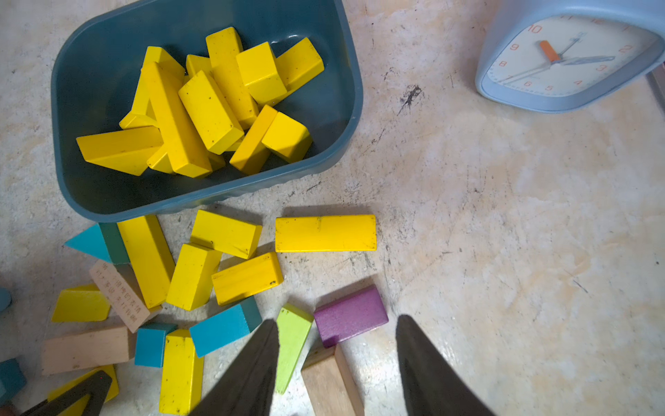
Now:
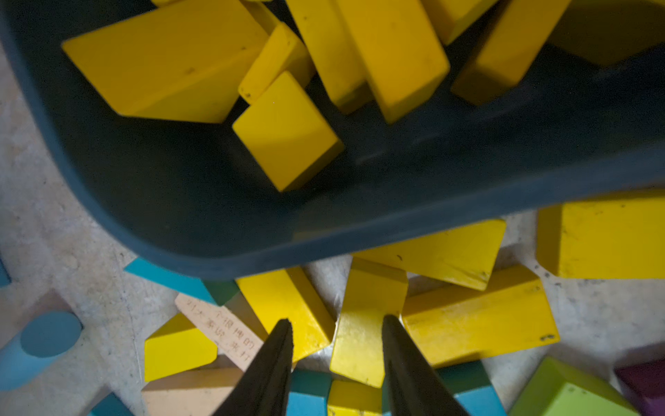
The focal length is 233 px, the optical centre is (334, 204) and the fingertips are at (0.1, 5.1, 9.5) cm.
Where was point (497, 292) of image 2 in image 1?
[252, 259]
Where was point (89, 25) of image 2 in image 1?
[88, 131]
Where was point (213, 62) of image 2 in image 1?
[135, 151]
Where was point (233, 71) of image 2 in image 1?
[144, 154]
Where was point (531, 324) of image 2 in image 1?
[266, 275]
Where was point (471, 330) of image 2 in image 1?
[240, 280]
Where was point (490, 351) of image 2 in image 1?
[248, 292]
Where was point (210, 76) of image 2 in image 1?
[132, 154]
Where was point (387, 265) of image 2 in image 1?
[206, 246]
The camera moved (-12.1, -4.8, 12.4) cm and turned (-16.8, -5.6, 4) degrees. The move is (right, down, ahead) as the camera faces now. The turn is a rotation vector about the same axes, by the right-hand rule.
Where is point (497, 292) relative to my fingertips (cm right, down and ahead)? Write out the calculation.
Match in image 1: (252, 259)
Lens distortion: small
Corrected for the turn = (252, 259) rotated by (16.8, 5.6, -4) degrees = (280, 194)
Parallax in x = 280 − 497 = -217 px
Pixels from centre = 280 − 334 = -54 px
Depth = (focal length × move right − pixels from centre × move ahead) ÷ parallax = (233 × (-12.1) − (-54) × 12.4) ÷ (-217) = (-2819.3 − (-669.6)) ÷ (-217) = -2149.7 ÷ (-217) = 9.9 cm
Right of the camera ≈ 7.0 cm
Down from the camera ≈ 3.5 cm
From the fingertips = (right, down, depth) − fingertips = (7.0, 3.5, 9.9) − (0.1, 5.1, 9.5) = (6.9, -1.6, 0.4) cm
If I closed now, would that point be between the fingertips? no
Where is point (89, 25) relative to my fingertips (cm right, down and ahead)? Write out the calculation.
Match in image 1: (88, 131)
Lens distortion: small
Corrected for the turn = (88, 131) rotated by (16.8, 5.6, -4) degrees = (98, 77)
Parallax in y = 77 − 25 = 52 px
Pixels from centre = 77 − 204 = -127 px
Depth = (focal length × move down − pixels from centre × move ahead) ÷ parallax = (233 × (-4.8) − (-127) × 12.4) ÷ 52 = (-1118.4 − (-1574.8)) ÷ 52 = 456.4 ÷ 52 = 8.8 cm
Right of the camera ≈ -9.4 cm
Down from the camera ≈ -6.3 cm
From the fingertips = (right, down, depth) − fingertips = (-9.4, -6.3, 8.8) − (0.1, 5.1, 9.5) = (-9.5, -11.4, -0.7) cm
If I closed now, would that point be between the fingertips? no
